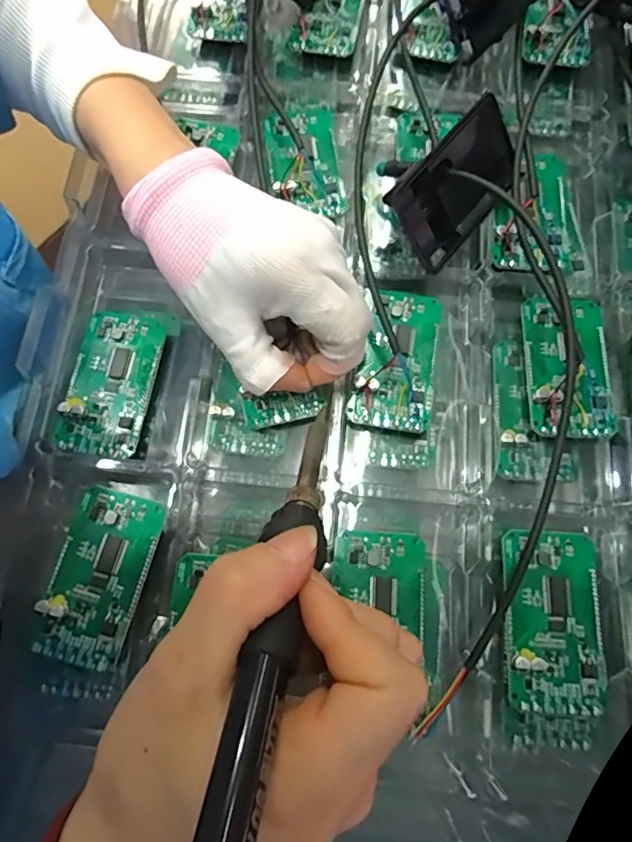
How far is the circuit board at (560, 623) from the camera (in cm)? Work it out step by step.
Edges: (554, 531), (558, 717)
Real size ≈ 8.1 cm
Size in pixels = √((558 - 554)² + (717 - 531)²) = 186 px
Focal length ≈ 520 px
Distance from the camera = focal length · real size / size in pixels = 520 · 8.1 / 186 = 22.6 cm
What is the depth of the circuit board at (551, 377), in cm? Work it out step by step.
Edges: (572, 299), (588, 438)
Real size ≈ 7.0 cm
Size in pixels = √((588 - 572)² + (438 - 299)²) = 140 px
Distance from the camera = focal length · real size / size in pixels = 520 · 7.0 / 140 = 26.0 cm
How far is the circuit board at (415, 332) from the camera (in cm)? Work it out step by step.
Edges: (403, 291), (383, 430)
Real size ≈ 7.0 cm
Size in pixels = √((403 - 383)² + (430 - 291)²) = 140 px
Distance from the camera = focal length · real size / size in pixels = 520 · 7.0 / 140 = 26.0 cm
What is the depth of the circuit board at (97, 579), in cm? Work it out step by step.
Edges: (126, 492), (68, 664)
Real size ≈ 8.0 cm
Size in pixels = √((126 - 68)² + (664 - 492)²) = 182 px
Distance from the camera = focal length · real size / size in pixels = 520 · 8.0 / 182 = 22.9 cm
